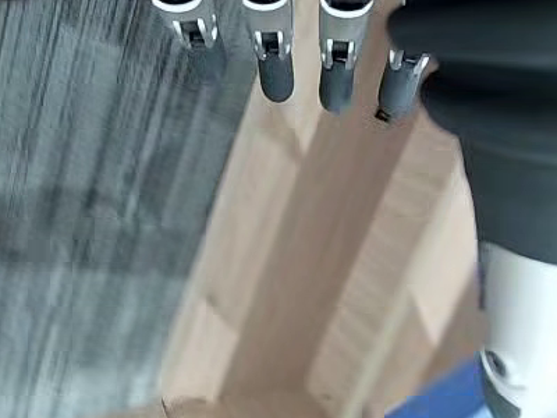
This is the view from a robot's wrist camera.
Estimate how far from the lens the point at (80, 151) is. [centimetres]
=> 66.4
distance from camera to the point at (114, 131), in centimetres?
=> 67.6
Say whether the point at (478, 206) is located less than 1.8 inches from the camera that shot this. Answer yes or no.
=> No
